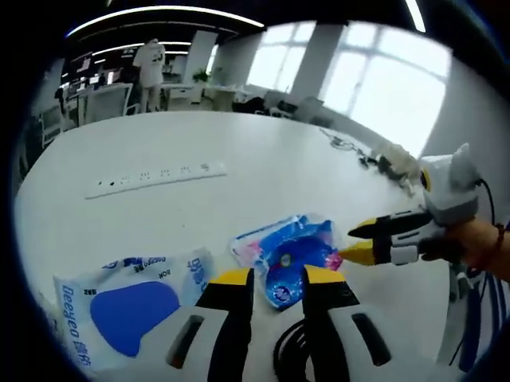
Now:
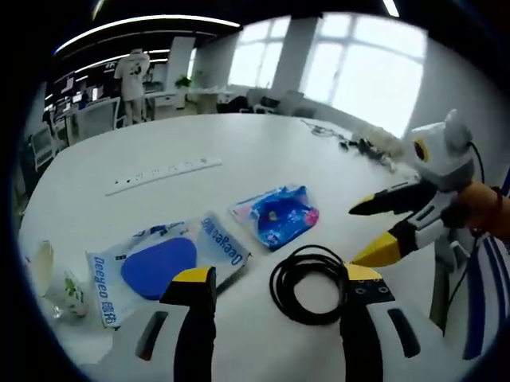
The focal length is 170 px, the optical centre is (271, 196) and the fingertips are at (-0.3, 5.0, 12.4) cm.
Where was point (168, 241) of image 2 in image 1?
[144, 284]
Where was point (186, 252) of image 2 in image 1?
[166, 302]
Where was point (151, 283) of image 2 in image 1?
[124, 334]
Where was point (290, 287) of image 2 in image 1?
[299, 362]
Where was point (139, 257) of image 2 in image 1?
[110, 297]
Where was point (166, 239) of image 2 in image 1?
[141, 282]
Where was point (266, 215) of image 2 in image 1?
[278, 261]
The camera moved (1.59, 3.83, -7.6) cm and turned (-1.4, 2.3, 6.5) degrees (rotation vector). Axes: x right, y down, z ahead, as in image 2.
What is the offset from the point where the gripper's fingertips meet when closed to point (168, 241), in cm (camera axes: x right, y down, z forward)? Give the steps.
Same point in image 1: (144, 284)
Lens distortion: too large to triangulate
Depth ≈ 18.8 cm
Right of the camera ≈ -13.5 cm
Down from the camera ≈ 6.0 cm
From the fingertips = (right, down, depth) - fingertips = (-13.5, 6.0, 18.8) - (-0.3, 5.0, 12.4) = (-13.2, 1.0, 6.4) cm
Would closing now pinch that exact spot? no
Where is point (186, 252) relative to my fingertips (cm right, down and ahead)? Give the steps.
Same point in image 1: (166, 302)
Lens distortion: too large to triangulate
Depth ≈ 18.3 cm
Right of the camera ≈ -10.5 cm
Down from the camera ≈ 7.0 cm
From the fingertips = (right, down, depth) - fingertips = (-10.5, 7.0, 18.3) - (-0.3, 5.0, 12.4) = (-10.2, 2.0, 5.9) cm
Would closing now pinch that exact spot? no
